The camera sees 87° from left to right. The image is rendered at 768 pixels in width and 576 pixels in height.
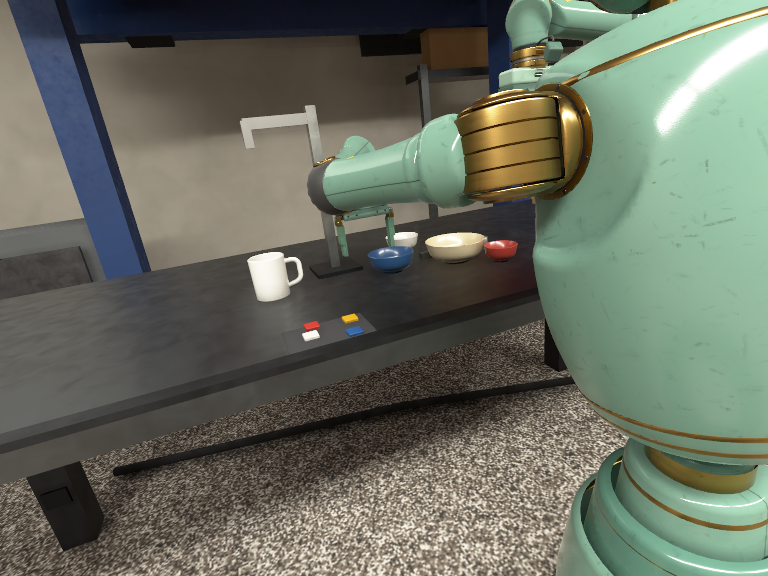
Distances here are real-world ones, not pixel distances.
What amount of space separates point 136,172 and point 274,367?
329.5 centimetres

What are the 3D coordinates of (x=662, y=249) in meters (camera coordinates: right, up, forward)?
(0.250, 0.035, 0.366)

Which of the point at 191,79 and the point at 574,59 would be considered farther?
the point at 191,79

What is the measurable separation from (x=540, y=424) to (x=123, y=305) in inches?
60.77

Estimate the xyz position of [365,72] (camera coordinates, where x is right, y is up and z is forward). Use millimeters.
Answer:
(-164, 1914, 3613)

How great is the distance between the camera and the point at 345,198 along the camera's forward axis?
604 mm

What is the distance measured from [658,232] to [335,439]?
1.606 meters

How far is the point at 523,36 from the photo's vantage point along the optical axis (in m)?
0.733

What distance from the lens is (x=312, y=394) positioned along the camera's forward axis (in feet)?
6.855

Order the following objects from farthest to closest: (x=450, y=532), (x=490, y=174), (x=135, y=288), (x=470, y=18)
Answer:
(x=470, y=18)
(x=450, y=532)
(x=135, y=288)
(x=490, y=174)

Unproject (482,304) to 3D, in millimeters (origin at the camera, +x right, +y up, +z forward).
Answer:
(179, -30, 741)

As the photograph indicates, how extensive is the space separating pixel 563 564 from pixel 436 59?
130.06 inches

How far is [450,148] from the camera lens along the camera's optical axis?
42.5cm

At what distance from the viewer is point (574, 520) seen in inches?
26.35

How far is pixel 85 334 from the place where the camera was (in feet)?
2.802

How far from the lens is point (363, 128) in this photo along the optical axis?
3.734 m

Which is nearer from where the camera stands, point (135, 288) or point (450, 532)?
point (135, 288)

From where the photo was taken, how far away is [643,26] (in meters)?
0.366

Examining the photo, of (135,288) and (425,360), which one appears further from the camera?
(425,360)

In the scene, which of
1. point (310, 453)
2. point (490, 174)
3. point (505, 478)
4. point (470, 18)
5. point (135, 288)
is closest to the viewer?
point (490, 174)

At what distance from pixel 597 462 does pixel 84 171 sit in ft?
8.766

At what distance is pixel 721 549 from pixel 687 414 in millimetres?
248

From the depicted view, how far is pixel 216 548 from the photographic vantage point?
1.306m
